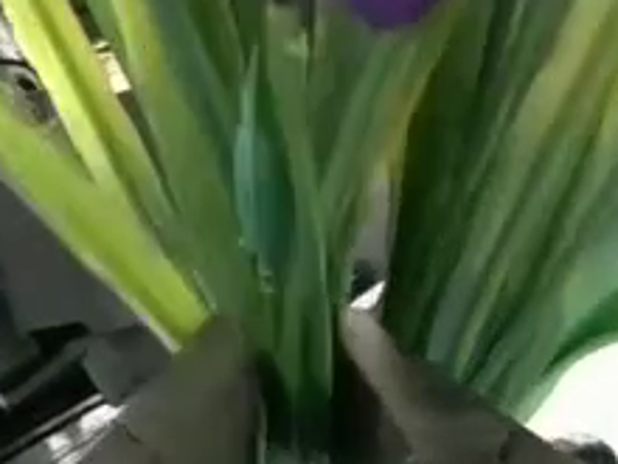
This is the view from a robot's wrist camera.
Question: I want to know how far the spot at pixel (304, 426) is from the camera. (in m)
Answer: Approximately 0.112 m

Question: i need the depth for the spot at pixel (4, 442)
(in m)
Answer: Approximately 0.177 m

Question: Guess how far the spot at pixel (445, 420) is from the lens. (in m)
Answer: Approximately 0.078 m

